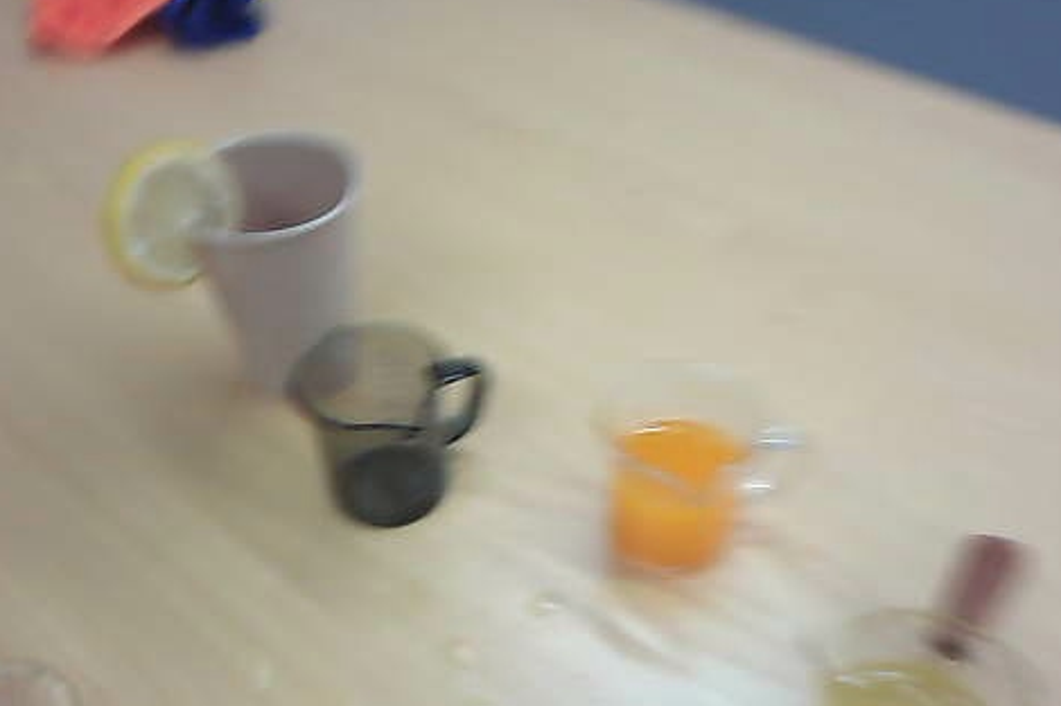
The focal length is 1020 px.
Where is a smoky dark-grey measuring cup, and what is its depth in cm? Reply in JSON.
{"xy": [389, 427], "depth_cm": 36.9}
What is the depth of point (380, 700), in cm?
36.5
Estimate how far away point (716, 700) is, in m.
0.36
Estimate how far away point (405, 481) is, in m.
0.39
